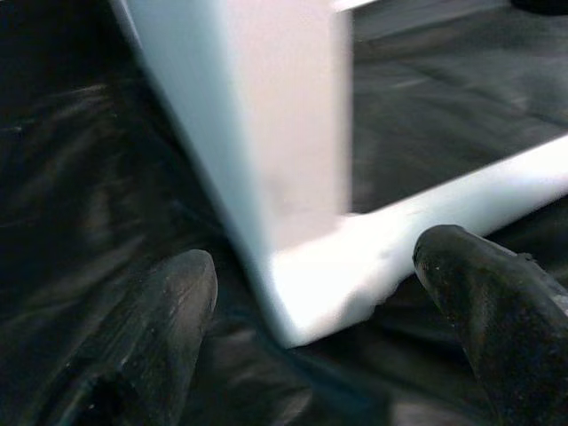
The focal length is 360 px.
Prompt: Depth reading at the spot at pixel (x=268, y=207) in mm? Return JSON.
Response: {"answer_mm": 139}

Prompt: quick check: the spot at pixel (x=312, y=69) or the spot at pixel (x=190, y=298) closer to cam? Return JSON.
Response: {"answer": "spot at pixel (x=190, y=298)"}

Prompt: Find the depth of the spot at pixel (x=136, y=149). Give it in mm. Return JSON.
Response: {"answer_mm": 346}

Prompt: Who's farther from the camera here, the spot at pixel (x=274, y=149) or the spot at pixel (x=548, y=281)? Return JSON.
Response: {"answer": "spot at pixel (x=274, y=149)"}

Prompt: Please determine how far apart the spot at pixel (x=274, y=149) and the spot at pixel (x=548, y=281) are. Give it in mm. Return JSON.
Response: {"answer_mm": 83}

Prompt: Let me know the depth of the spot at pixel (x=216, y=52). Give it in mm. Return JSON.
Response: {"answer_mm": 102}

